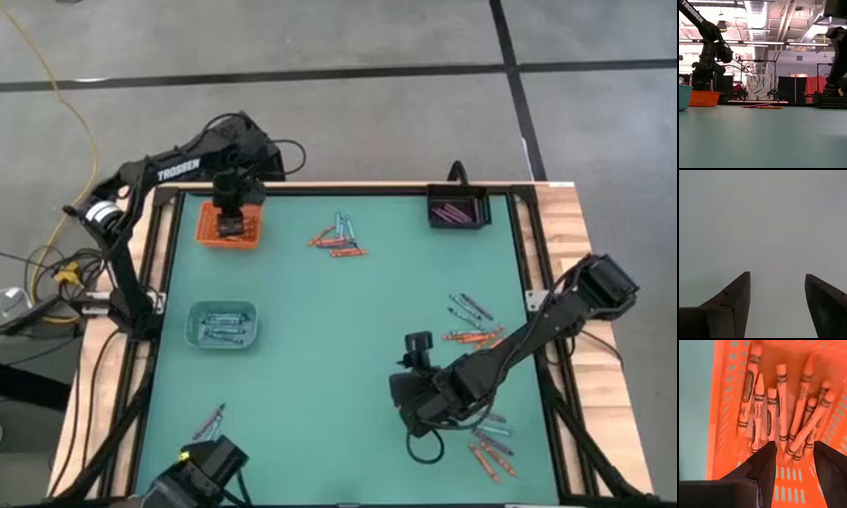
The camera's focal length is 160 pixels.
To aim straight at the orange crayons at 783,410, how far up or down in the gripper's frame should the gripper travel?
Up: 15mm.
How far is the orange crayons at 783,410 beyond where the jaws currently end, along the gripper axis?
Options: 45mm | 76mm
45mm
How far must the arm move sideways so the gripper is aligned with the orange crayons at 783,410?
Left: 8mm.
